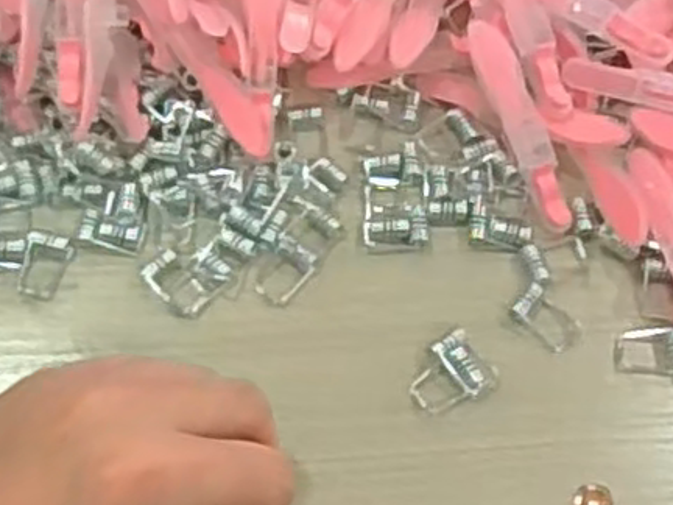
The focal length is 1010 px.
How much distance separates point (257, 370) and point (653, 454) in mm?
131

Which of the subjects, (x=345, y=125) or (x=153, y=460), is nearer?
(x=153, y=460)

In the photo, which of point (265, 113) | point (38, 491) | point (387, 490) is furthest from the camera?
point (265, 113)

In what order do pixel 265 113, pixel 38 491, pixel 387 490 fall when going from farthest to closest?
1. pixel 265 113
2. pixel 387 490
3. pixel 38 491

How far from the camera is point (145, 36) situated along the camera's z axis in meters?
0.36

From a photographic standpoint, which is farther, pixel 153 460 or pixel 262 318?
pixel 262 318

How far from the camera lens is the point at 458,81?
0.38 meters

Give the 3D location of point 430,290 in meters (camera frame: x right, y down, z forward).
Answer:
(0.033, 0.013, 0.351)

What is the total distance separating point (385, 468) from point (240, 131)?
0.12m

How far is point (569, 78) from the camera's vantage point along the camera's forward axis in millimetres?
365

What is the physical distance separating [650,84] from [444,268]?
0.320 feet

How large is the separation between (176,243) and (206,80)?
0.06 m

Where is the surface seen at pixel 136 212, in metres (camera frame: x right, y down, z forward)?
(-0.069, -0.014, 0.350)

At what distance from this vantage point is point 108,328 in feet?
1.11

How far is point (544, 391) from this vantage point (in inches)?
13.25

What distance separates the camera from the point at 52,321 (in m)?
0.34

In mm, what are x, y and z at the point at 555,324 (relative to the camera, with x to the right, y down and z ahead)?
(74, 25, 346)

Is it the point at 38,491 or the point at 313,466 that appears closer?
the point at 38,491

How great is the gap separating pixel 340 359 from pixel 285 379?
0.02 m

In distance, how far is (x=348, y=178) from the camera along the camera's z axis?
1.196 feet

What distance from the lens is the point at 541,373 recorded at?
0.34m

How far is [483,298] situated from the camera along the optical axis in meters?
0.35

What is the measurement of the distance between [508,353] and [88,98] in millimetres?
168
